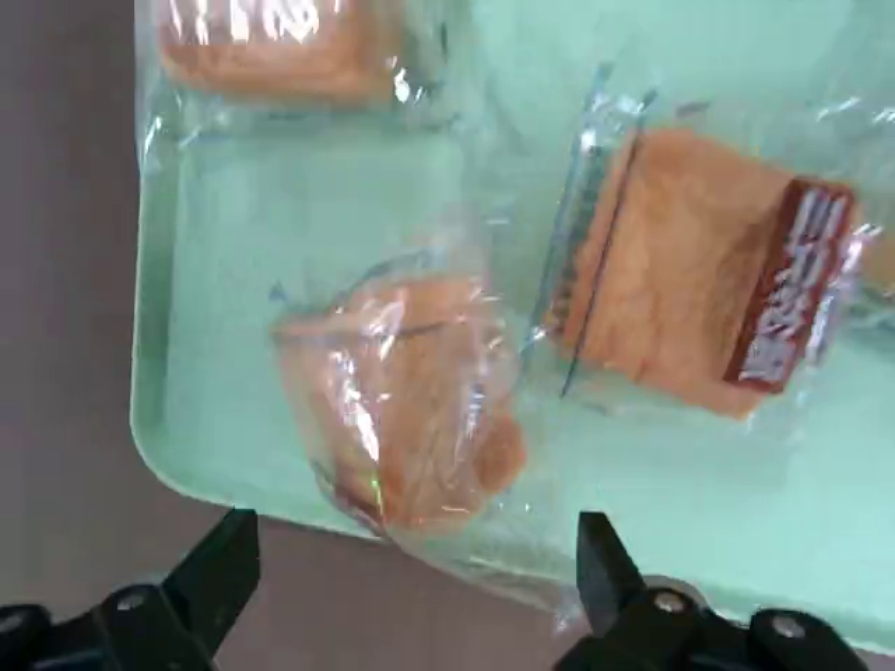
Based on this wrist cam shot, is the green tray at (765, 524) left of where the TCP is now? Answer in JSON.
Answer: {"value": false}
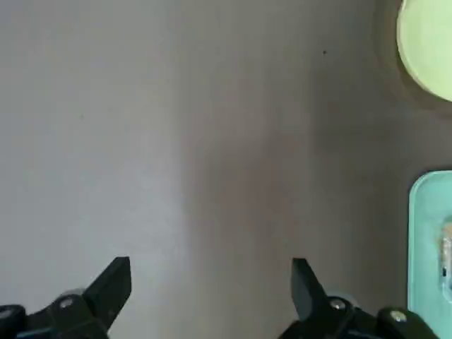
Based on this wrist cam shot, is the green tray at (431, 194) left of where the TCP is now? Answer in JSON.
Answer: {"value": false}
